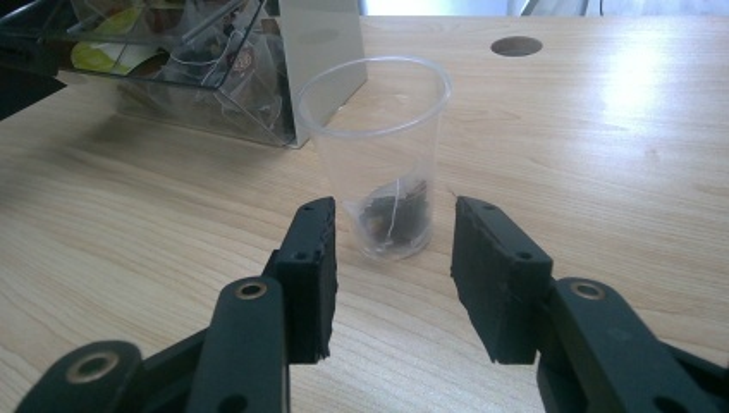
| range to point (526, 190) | 23.7 cm. |
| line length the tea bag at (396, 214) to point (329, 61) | 18.7 cm. |
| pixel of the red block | Not found. |
